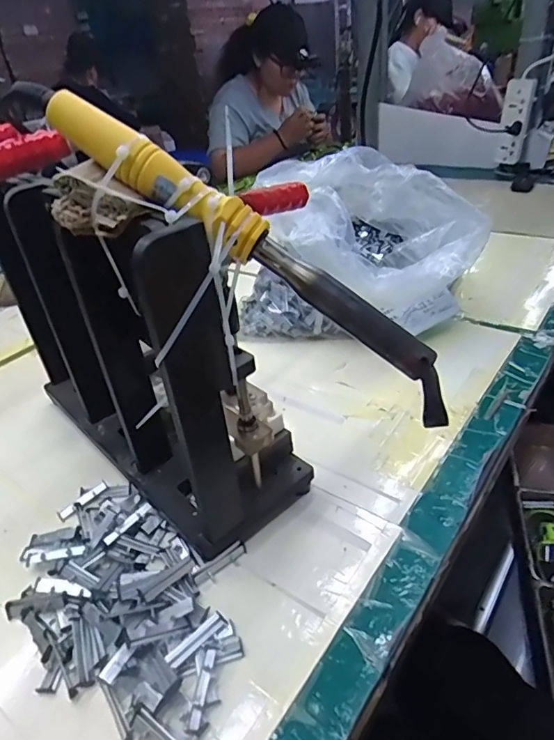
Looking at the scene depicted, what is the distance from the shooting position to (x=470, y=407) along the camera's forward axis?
0.462 m

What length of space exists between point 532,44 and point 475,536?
962 millimetres

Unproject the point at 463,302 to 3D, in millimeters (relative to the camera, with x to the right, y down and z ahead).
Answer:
(245, -88, 642)

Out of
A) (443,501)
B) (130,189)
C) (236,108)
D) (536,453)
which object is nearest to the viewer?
(130,189)

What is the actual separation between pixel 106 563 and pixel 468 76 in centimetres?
130.7

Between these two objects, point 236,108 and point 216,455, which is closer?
point 216,455

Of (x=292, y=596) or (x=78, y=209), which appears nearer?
(x=78, y=209)

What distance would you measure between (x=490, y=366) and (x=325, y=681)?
356 mm

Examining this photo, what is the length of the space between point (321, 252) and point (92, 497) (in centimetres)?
32.0

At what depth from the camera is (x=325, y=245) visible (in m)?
0.511

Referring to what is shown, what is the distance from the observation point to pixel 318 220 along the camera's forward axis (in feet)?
1.731

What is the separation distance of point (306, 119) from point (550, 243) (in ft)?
3.754

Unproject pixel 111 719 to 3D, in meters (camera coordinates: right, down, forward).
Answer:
(-0.093, 0.196, 0.275)

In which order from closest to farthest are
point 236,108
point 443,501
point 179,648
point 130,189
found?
point 130,189, point 179,648, point 443,501, point 236,108

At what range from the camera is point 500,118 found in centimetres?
107.7

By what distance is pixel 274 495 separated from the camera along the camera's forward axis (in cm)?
37.7

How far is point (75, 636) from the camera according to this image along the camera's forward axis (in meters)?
0.307

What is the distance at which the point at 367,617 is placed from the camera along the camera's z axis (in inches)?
12.20

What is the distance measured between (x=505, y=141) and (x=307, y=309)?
755 millimetres

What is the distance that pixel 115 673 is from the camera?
0.922 ft

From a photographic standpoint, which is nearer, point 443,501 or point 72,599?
point 72,599

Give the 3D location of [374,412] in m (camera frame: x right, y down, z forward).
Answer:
(0.094, 0.041, 0.473)

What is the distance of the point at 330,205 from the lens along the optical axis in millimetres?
521
